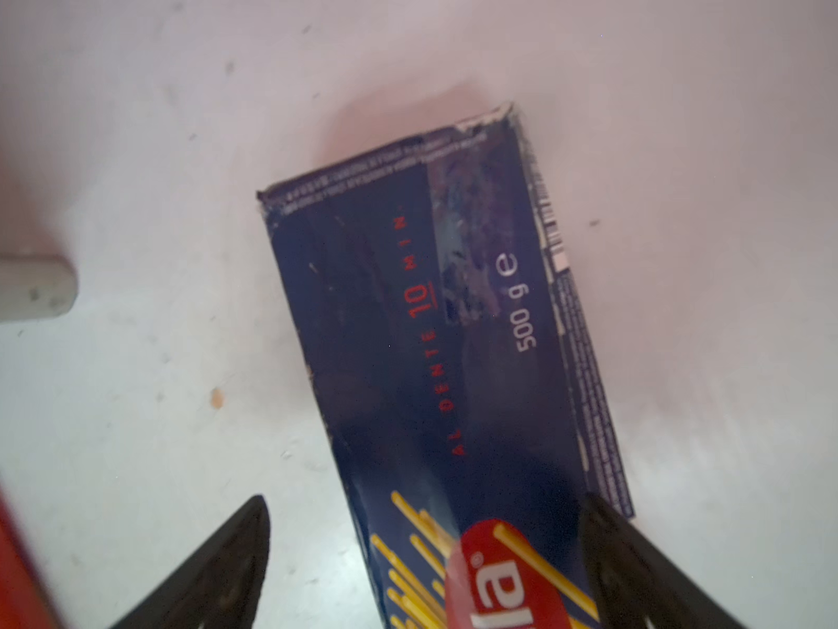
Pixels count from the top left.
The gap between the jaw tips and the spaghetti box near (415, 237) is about 7 cm.
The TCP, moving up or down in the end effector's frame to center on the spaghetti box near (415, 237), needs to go 6 cm up.
